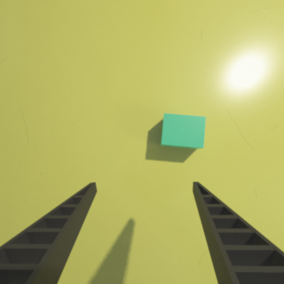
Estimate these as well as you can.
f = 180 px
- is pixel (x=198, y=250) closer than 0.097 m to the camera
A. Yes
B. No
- B. No
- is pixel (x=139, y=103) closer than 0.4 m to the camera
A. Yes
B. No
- A. Yes
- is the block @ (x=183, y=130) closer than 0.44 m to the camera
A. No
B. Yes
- B. Yes
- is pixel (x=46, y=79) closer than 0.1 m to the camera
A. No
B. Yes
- A. No
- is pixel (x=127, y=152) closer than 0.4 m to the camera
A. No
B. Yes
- B. Yes
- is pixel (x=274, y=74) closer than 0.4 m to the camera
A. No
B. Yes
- B. Yes
